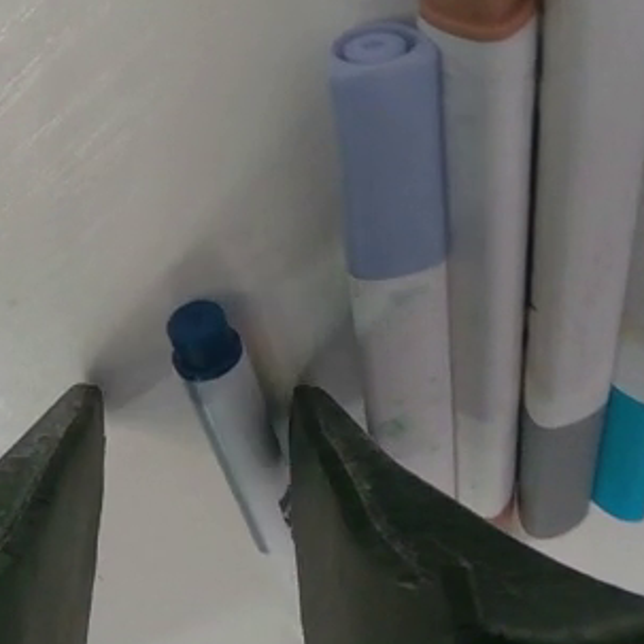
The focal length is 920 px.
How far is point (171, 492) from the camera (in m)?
0.168
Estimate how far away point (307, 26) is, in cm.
10.8
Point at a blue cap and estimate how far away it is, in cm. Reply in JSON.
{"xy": [209, 345], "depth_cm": 13.7}
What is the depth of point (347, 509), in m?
0.095
